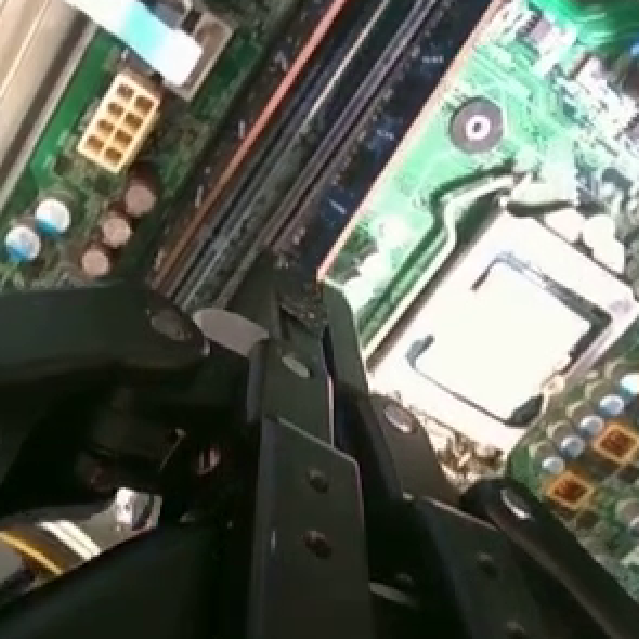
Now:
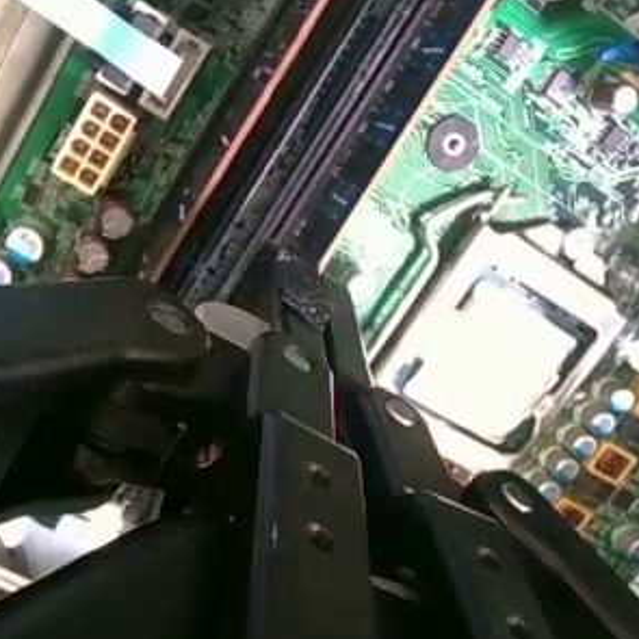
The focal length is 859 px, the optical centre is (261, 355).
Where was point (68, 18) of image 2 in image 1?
[92, 5]
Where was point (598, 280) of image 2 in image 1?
[617, 267]
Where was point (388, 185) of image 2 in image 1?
[410, 165]
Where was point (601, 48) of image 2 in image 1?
[634, 36]
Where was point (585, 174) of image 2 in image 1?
[612, 160]
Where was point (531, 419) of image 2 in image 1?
[540, 396]
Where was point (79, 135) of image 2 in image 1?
[104, 115]
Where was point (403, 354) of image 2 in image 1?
[417, 330]
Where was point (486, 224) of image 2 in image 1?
[505, 208]
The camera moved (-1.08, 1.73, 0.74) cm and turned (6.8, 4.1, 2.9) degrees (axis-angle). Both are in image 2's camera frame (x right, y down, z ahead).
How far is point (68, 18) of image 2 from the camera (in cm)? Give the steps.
Match in image 1: (92, 5)
Lens distortion: small
With the camera's turn undone = (92, 5) rotated by (-6.8, -4.1, -2.9) degrees = (20, 124)
Parallax in y = 124 - 18 = 106 px
Pixels from centre = 124 - 355 = -231 px
Depth = (focal length * move down - pixels from centre * move ahead) / parallax = (859 * 1.73 - (-231) * 0.74) / 106 = (1486.07 - (-170.94)) / 106 = 1657.01 / 106 = 15.6 cm
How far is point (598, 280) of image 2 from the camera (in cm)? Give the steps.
Match in image 1: (617, 267)
Lens distortion: small
With the camera's turn undone = (617, 267) rotated by (-6.8, -4.1, -2.9) degrees = (543, 354)
Parallax in y = 354 - 280 = 74 px
Pixels from centre = 354 - 355 = -1 px
Depth = (focal length * move down - pixels from centre * move ahead) / parallax = (859 * 1.73 - (-1) * 0.74) / 74 = (1486.07 - (-0.74)) / 74 = 1486.81 / 74 = 20.1 cm
